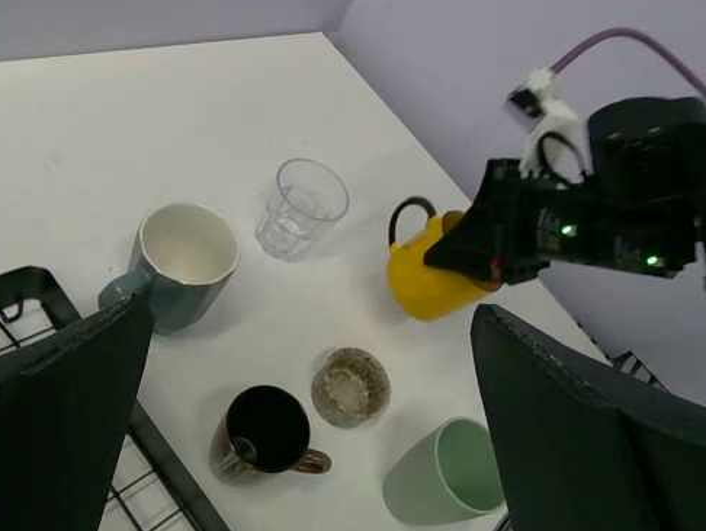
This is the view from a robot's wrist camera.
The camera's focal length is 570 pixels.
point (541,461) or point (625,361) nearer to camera point (541,461)
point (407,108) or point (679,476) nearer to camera point (679,476)
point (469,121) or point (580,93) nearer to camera point (580,93)
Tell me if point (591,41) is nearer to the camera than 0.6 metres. no
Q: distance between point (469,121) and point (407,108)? approx. 0.118 metres
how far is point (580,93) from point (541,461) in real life approx. 0.765 metres
